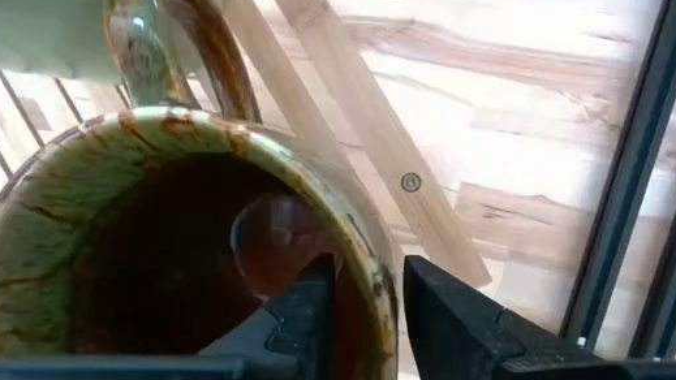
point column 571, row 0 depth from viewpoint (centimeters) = 33
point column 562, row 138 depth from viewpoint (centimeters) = 33
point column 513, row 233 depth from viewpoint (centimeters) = 34
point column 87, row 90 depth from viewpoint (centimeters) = 39
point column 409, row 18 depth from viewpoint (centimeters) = 34
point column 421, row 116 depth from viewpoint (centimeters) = 35
